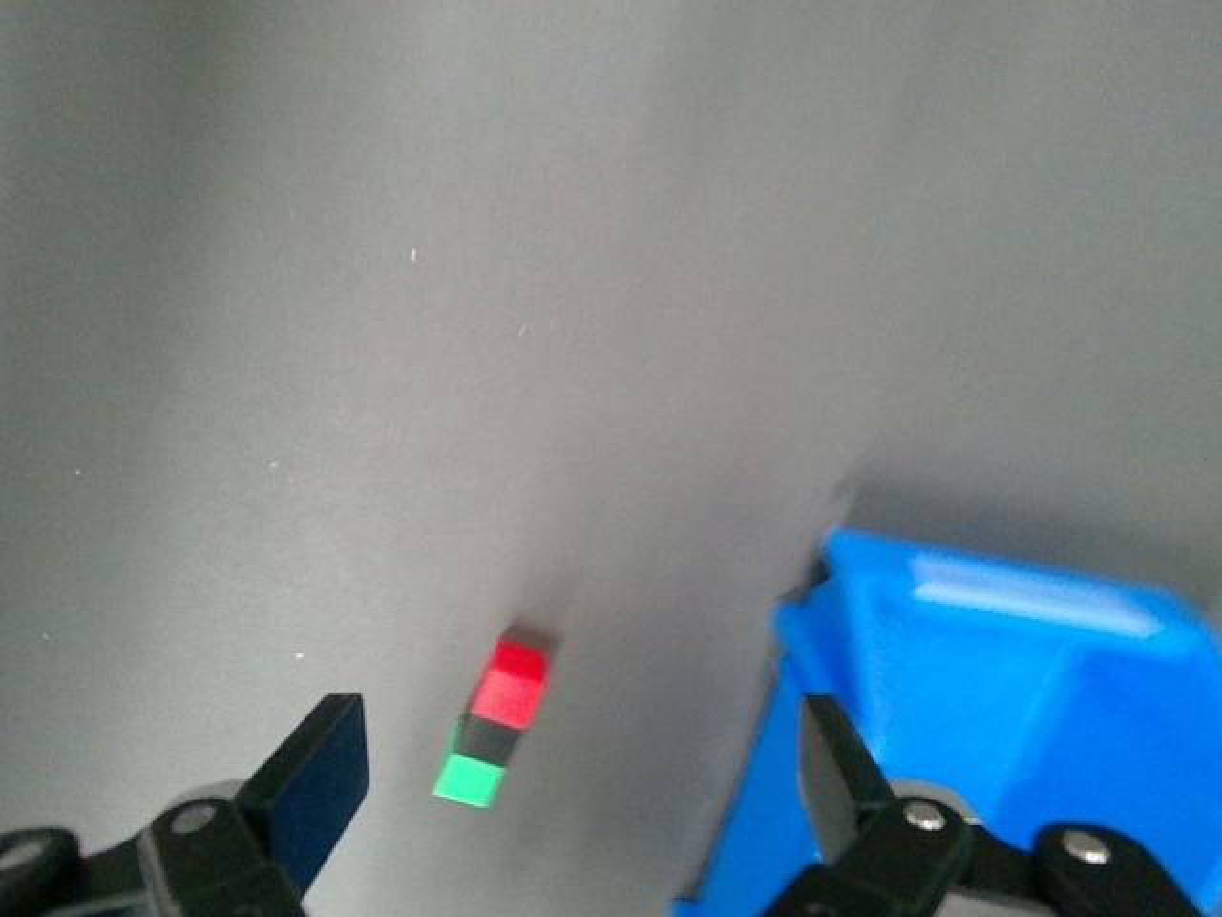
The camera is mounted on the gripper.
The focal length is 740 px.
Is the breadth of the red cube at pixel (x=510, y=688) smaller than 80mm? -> yes
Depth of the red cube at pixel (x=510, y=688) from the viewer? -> 44cm
